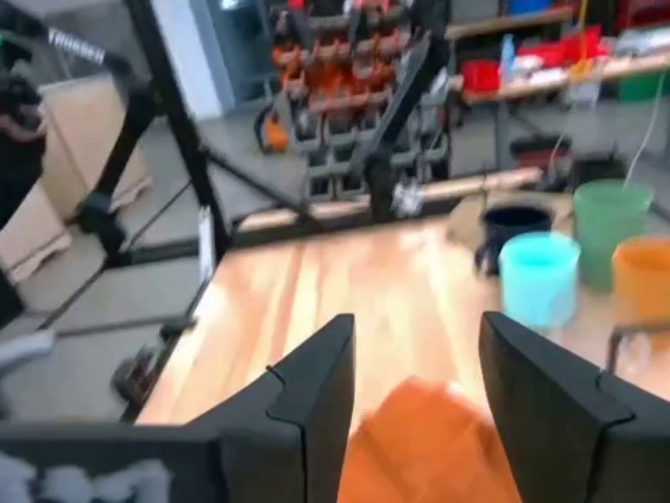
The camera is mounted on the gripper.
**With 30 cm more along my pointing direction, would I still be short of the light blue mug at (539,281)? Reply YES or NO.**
YES

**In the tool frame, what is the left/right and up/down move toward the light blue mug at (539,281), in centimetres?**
right 17.1 cm and down 14.6 cm

